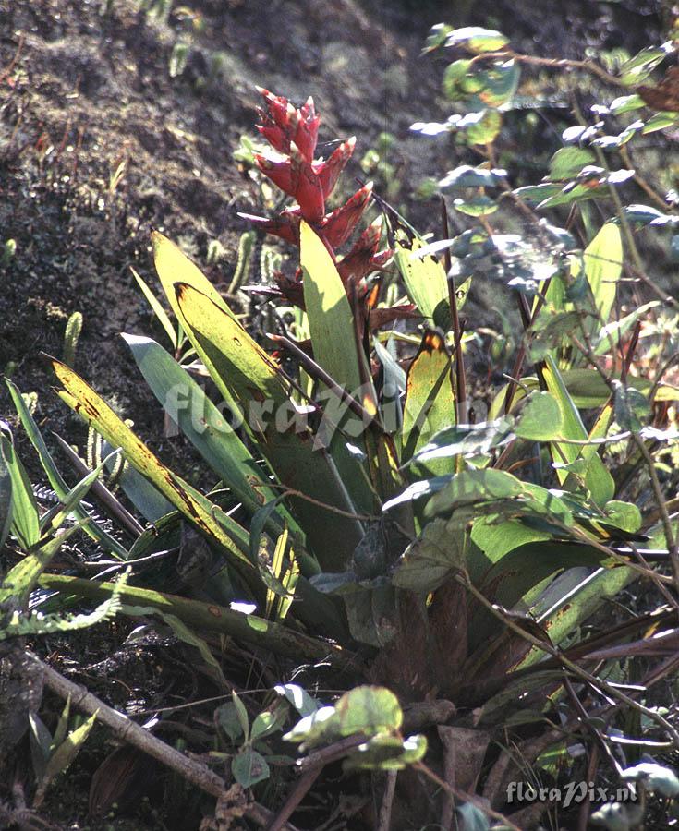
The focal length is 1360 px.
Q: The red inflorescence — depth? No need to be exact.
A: about 4ft
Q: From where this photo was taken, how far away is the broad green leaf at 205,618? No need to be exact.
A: about 4ft
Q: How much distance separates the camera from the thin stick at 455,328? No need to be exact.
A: about 4ft
